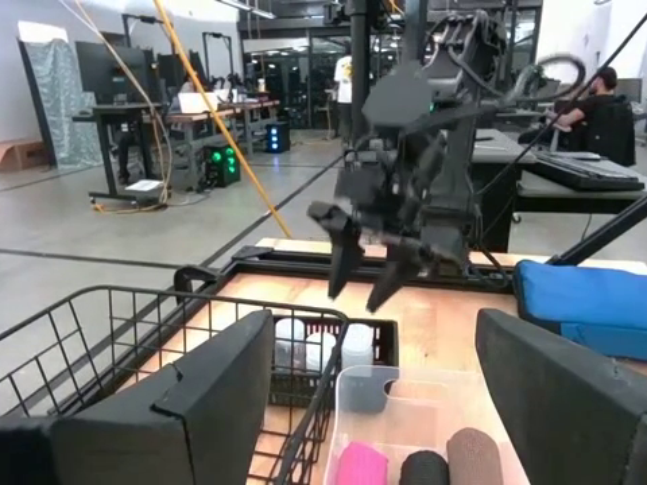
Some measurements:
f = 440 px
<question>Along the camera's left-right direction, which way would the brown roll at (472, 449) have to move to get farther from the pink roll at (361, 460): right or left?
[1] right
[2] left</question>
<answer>[1]</answer>
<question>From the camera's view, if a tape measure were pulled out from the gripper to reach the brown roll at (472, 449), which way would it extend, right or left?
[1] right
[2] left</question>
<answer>[1]</answer>
